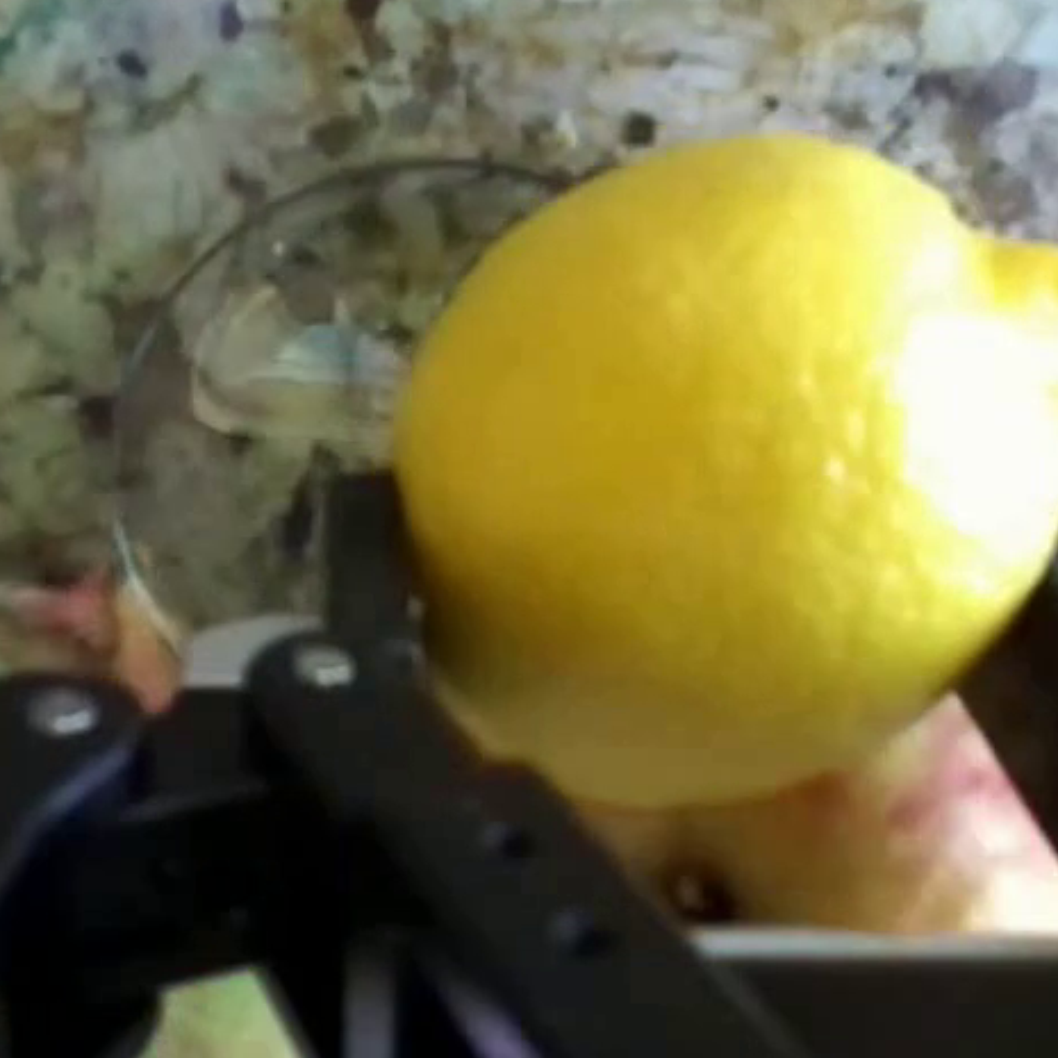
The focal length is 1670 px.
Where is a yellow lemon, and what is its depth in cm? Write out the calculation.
Pixel: (740, 440)
Edge pixels: (423, 338), (1015, 608)
Apparent size = √((1015 - 423)² + (608 - 338)²) = 651 px
Physical size ≈ 5.8 cm
Depth = focal length · physical size / apparent size = 1670 · 5.8 / 651 = 14.9 cm
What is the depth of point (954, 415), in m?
0.14
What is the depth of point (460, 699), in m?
0.16
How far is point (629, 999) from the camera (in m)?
0.08
